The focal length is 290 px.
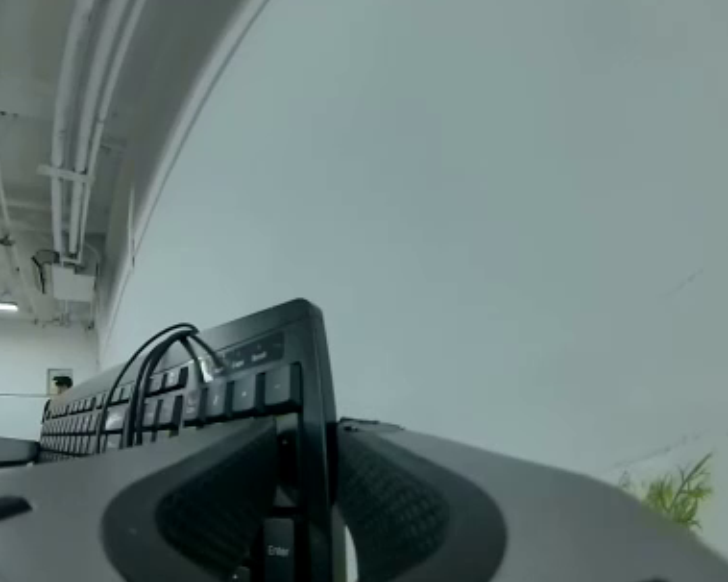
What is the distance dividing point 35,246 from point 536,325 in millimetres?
4553

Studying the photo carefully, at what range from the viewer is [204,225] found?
69.4 centimetres

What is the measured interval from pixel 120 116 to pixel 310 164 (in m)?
2.829

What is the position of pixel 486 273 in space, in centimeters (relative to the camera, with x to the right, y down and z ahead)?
(11.6, -1.6, 27.3)

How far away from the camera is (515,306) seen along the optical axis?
0.255m

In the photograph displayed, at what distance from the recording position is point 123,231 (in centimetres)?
203.5

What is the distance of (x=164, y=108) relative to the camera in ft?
4.365

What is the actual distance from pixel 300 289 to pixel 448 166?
0.869 feet

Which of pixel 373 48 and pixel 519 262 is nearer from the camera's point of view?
pixel 519 262

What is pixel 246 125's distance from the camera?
58.2 cm

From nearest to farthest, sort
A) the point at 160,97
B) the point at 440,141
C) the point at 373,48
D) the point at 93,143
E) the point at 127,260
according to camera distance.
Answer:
the point at 440,141, the point at 373,48, the point at 93,143, the point at 160,97, the point at 127,260

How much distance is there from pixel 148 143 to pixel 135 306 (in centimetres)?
113.6

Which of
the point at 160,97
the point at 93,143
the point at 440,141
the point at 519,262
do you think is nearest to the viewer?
the point at 519,262

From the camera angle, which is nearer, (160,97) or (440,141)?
(440,141)

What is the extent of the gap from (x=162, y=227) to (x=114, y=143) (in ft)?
6.800

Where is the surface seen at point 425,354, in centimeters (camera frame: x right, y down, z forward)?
(6.5, 6.6, 30.6)

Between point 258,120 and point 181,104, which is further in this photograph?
point 181,104

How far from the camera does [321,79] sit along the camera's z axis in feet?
1.390

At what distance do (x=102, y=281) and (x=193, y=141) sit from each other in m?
3.623

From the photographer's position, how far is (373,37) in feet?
1.173

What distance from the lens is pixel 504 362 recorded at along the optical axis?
0.847 ft

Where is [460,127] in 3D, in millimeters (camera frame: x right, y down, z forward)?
(108, -172, 288)

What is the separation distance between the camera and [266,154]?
518mm
